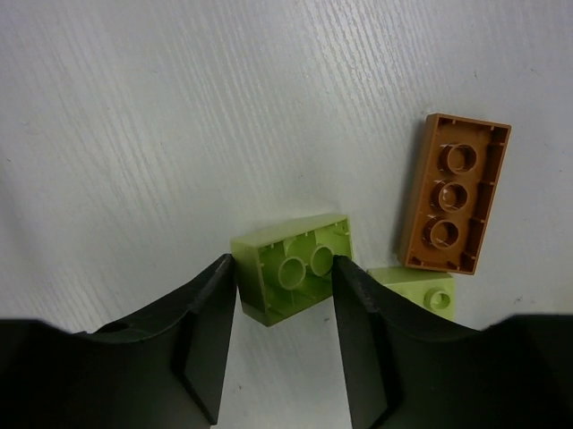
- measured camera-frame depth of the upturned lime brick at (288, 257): 13.0 centimetres.
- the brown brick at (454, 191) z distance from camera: 14.7 centimetres.
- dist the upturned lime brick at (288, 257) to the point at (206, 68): 8.2 centimetres.
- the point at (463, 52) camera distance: 14.2 centimetres.
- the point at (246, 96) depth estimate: 14.3 centimetres.
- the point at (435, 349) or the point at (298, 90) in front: The point at (435, 349).
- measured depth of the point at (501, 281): 16.2 centimetres.
